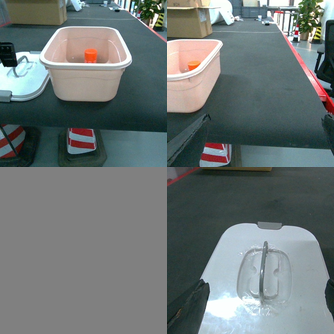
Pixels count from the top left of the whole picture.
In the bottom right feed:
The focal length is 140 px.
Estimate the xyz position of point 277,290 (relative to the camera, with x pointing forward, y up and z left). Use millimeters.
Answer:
(220, -63, -42)

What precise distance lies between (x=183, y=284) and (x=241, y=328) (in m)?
0.158

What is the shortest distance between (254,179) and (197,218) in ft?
1.560

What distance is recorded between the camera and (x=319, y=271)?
240 mm

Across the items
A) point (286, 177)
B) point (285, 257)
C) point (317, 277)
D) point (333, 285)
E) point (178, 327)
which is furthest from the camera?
point (286, 177)

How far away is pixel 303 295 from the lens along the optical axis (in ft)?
0.692

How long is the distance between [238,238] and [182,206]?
0.358m

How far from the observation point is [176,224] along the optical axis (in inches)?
17.80

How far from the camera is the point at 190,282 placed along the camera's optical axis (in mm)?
281

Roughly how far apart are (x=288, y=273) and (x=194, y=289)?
7.37 inches

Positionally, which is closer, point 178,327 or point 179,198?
point 178,327

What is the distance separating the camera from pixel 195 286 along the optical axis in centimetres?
9.0

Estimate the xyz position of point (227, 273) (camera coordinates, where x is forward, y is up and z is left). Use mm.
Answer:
(250, -42, 41)

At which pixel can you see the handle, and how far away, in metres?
(262, 269), 0.220 metres

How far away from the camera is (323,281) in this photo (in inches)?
8.86

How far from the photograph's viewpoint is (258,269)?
26.2cm

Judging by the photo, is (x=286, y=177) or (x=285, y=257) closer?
(x=285, y=257)

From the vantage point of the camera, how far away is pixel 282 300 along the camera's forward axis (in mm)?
207

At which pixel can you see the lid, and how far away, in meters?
(303,271), 0.243 meters
